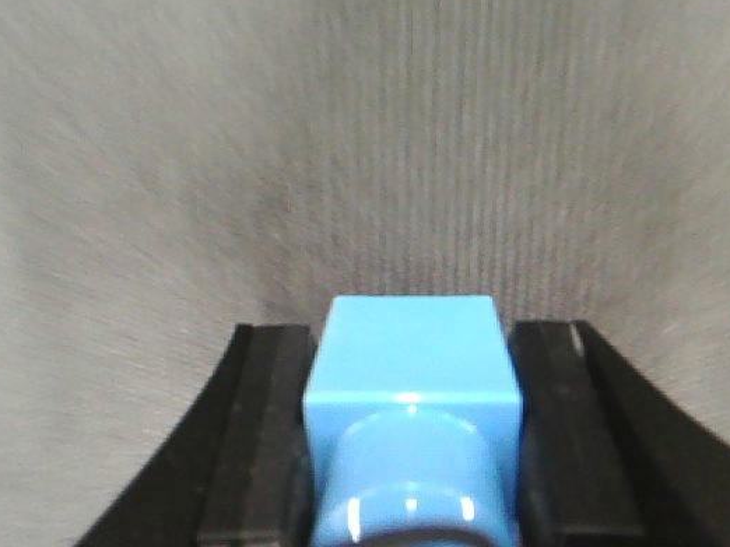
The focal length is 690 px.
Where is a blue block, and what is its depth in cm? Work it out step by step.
Location: (414, 399)
Edge pixels: (305, 421), (519, 421)
Span in the image = 519 - 305 = 214 px
True span ≈ 2.7 cm
Depth = focal length · true span / span in the image = 690 · 2.7 / 214 = 8.7 cm
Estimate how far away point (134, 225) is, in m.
0.129
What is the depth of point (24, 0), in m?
0.121
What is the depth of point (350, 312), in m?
0.108
